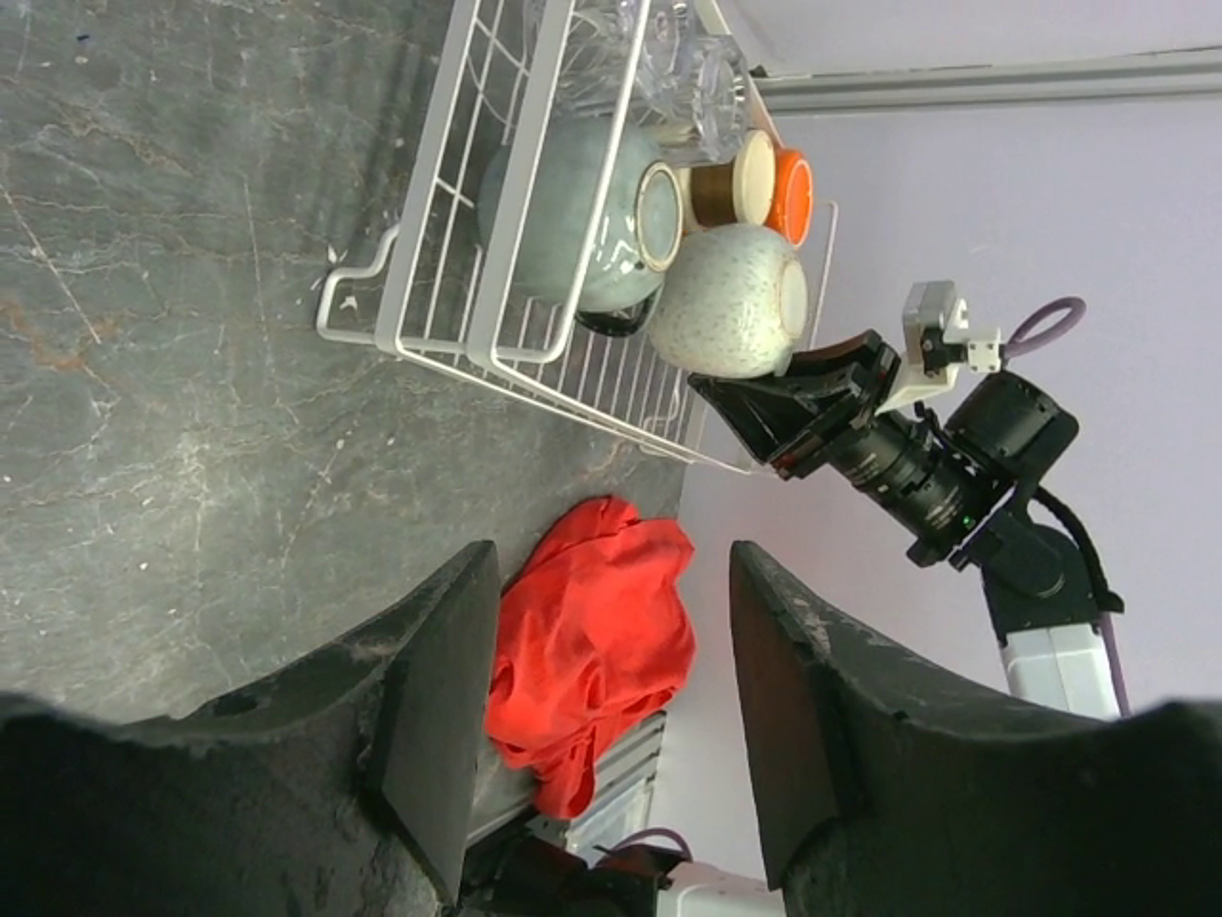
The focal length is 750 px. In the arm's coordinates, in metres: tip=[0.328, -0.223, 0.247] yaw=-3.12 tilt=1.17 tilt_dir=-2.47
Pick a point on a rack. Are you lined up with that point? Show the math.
Rack: at (451, 314)
Spot straight below the gripper: (5, 427)
Offset right in the image ≈ 0.234 m
Offset up in the image ≈ 0.018 m
Image right, in the arm's axes = (cos(yaw), sin(yaw)) = (cos(-3.12), sin(-3.12)) = (-1.000, -0.022)
Image up, in the arm's axes = (-sin(yaw), cos(yaw)) = (0.022, -1.000)
Move = offset right × image right + offset up × image up = 0.234 × (-1.000, -0.022) + 0.018 × (0.022, -1.000) = (-0.234, -0.023) m
New position = tip + move = (0.328, -0.223) + (-0.234, -0.023) = (0.094, -0.246) m
Length of the move = √((-0.234)² + (-0.023)²) = 0.235 m
Lined up (within 0.02 m)? 0.235 ≥ 0.02, so no
